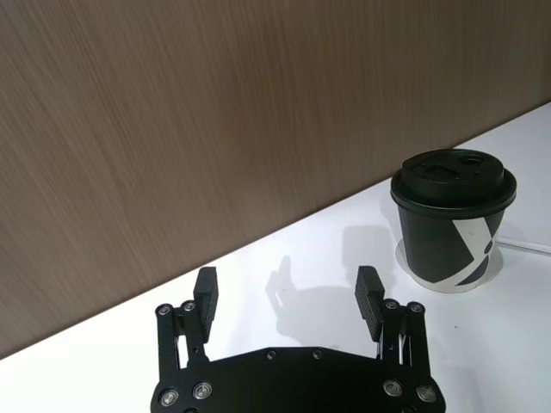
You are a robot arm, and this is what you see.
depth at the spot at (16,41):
25.3 cm
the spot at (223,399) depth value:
10.4 cm
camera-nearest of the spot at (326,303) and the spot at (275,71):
The spot at (326,303)
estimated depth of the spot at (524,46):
51.1 cm
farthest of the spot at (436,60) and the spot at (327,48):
The spot at (436,60)
